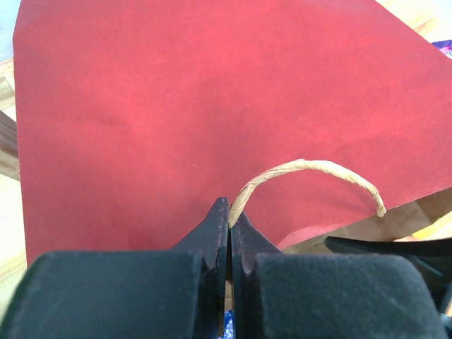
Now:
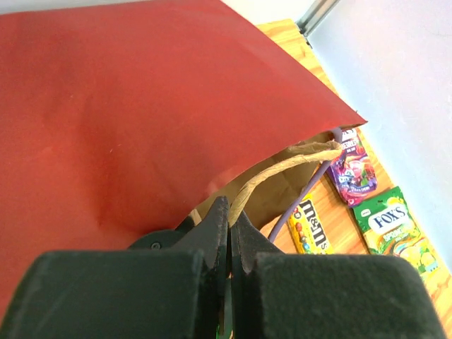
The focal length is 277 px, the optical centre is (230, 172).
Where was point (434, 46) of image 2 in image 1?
out of view
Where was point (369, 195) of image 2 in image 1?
out of view
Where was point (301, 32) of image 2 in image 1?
out of view
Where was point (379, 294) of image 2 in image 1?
on the gripper
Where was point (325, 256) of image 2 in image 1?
on the gripper
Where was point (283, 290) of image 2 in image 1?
on the gripper
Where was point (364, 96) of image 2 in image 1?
out of view
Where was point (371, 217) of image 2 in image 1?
out of view
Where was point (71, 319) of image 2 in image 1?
on the gripper
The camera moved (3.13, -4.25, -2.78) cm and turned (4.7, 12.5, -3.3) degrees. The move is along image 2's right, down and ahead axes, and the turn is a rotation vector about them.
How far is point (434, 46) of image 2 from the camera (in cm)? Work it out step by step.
Match in image 1: out of view, so can't triangulate
Depth by eye ≈ 47.5 cm
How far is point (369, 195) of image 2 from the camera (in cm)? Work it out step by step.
Match in image 1: out of view, so can't triangulate
Depth by eye ≈ 52.2 cm
